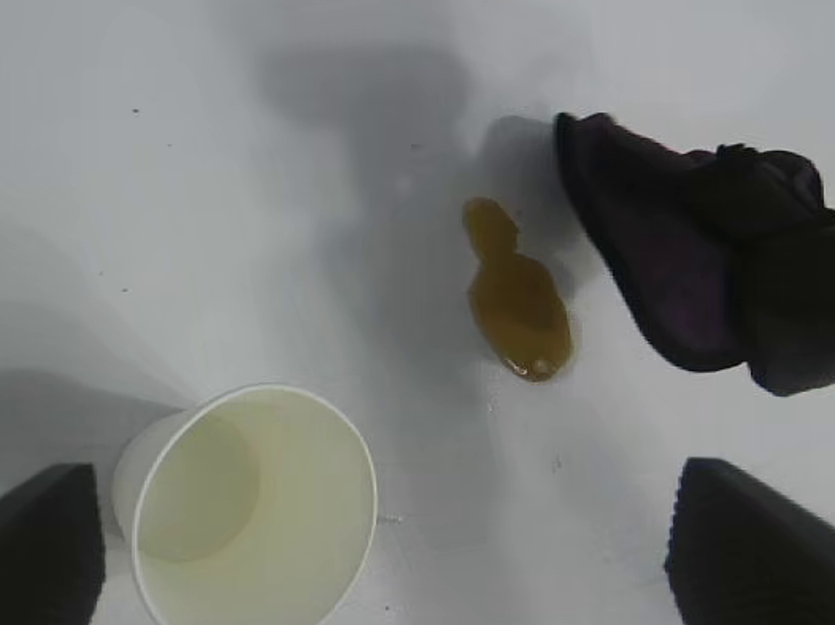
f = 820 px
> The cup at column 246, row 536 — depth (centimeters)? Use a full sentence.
The cup at column 246, row 536 appears at a camera distance of 29.8 centimeters.
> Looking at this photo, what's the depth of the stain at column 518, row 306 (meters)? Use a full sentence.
The depth of the stain at column 518, row 306 is 0.370 meters.
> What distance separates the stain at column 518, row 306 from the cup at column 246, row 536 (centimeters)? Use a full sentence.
Measured in 3D, the distance from the stain at column 518, row 306 to the cup at column 246, row 536 is 15.6 centimeters.
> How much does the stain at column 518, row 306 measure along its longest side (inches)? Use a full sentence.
The physical length of the stain at column 518, row 306 comes to roughly 3.5 inches.
